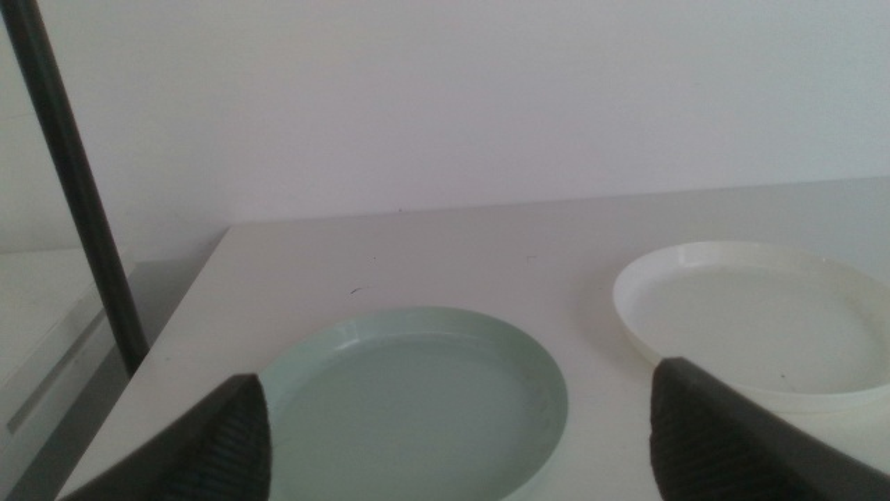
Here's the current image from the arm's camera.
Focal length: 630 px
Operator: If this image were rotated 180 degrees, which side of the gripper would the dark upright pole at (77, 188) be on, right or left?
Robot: right
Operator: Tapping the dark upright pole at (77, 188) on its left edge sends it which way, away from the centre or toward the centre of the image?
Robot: toward the centre
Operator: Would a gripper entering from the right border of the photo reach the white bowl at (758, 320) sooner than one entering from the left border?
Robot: yes
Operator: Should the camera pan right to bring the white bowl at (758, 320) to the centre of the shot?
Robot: yes
